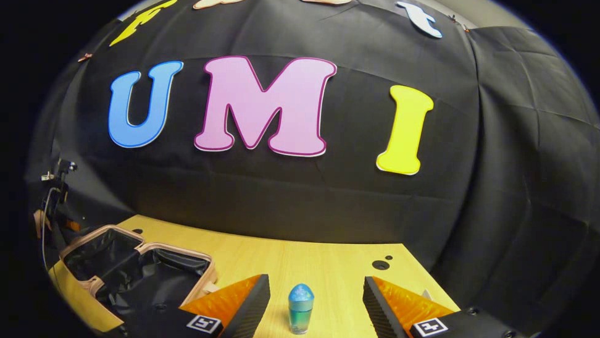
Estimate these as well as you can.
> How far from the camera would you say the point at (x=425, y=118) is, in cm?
51.3 cm from the camera.
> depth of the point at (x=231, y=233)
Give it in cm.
That's 62.3 cm.
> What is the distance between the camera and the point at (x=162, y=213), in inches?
I'd estimate 23.4 in.
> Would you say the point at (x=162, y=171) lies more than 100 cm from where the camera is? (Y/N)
N
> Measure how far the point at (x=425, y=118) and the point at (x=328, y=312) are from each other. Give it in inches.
Roughly 25.8 in in a straight line.
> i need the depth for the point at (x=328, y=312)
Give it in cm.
30.4 cm.
